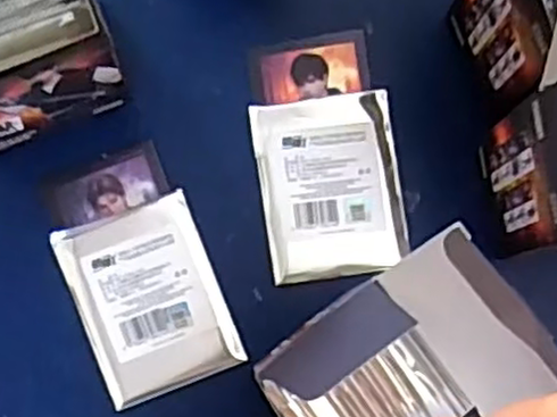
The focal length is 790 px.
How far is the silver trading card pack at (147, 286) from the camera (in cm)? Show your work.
Edge pixels: (118, 214), (185, 386)
Actual size ≈ 10.5 cm
Size in the image = √((185 - 118)² + (386 - 214)²) = 185 px
Distance = focal length · actual size / size in the image = 790 · 10.5 / 185 = 44.8 cm
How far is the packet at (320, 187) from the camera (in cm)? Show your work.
Edge pixels: (315, 99), (343, 277)
Actual size ≈ 10.5 cm
Size in the image = √((343 - 315)² + (277 - 99)²) = 180 px
Distance = focal length · actual size / size in the image = 790 · 10.5 / 180 = 46.1 cm
